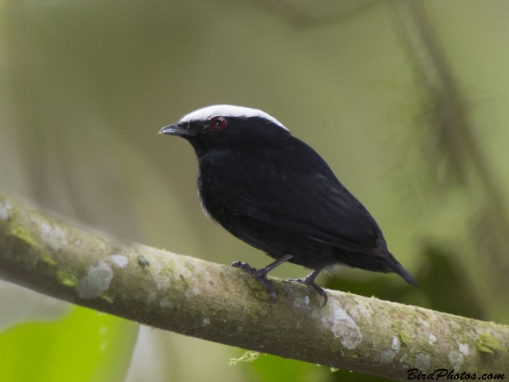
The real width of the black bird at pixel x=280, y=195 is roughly 0.042 m.
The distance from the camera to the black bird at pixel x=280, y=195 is 0.229 m.
